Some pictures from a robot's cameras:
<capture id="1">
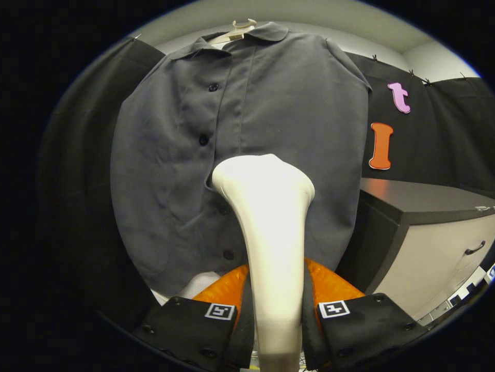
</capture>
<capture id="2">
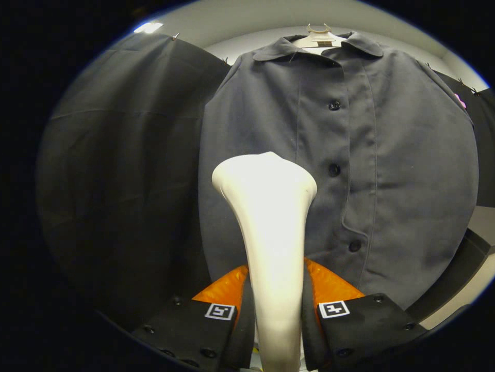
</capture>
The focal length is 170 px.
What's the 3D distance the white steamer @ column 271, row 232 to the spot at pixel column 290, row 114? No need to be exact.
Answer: 7 inches.
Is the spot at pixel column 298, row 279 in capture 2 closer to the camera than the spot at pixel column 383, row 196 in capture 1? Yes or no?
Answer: Yes.
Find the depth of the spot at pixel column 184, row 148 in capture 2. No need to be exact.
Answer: 30 inches.
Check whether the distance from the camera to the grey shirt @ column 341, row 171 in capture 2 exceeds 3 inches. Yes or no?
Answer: Yes.
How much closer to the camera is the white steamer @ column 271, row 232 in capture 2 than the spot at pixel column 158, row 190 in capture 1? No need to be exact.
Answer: 5 inches.
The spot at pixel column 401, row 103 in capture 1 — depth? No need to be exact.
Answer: 25 inches.
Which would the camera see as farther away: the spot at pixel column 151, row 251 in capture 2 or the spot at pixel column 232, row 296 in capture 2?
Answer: The spot at pixel column 151, row 251 in capture 2.
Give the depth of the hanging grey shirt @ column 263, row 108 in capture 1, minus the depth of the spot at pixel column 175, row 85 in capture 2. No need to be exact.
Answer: -18 inches.
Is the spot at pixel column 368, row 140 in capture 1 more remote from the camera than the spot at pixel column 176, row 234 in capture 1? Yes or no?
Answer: Yes.
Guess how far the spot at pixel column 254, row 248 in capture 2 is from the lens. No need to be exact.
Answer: 4 inches.
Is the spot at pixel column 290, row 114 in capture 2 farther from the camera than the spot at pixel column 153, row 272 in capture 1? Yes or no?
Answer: No.
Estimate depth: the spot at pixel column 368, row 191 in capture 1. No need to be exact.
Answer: 7 inches.
